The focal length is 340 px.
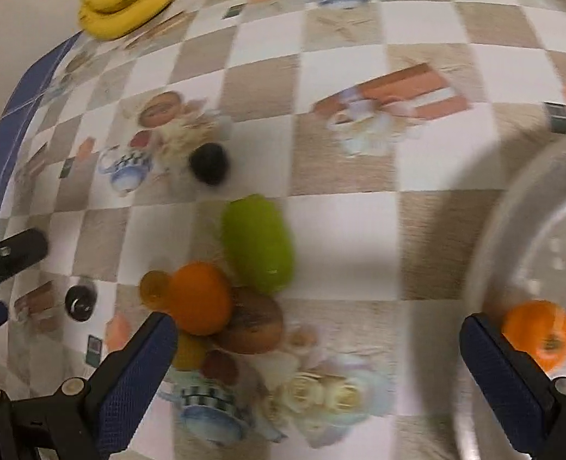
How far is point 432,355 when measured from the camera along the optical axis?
0.148m

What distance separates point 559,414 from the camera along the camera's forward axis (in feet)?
0.152

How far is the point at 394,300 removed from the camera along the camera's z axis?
0.164 metres

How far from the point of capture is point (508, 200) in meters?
0.127

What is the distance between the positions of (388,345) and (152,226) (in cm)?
17.9

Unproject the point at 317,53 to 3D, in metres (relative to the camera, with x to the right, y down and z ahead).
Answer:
(0.024, -0.136, 0.231)

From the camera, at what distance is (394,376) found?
151mm

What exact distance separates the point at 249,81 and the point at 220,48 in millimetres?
66

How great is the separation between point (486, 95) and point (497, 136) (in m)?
0.033

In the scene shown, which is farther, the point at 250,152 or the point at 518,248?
the point at 250,152

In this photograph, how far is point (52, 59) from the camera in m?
0.477

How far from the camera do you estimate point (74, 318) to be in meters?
0.216

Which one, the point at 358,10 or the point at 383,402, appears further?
the point at 358,10

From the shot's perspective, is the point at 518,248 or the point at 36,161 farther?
the point at 36,161

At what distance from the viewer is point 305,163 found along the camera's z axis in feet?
0.673

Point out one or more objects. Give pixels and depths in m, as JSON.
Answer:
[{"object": "green mango", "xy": [258, 243], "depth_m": 0.165}]

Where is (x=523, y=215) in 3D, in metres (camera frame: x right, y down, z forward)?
(0.116, -0.006, 0.131)

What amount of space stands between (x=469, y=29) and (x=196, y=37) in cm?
25.9
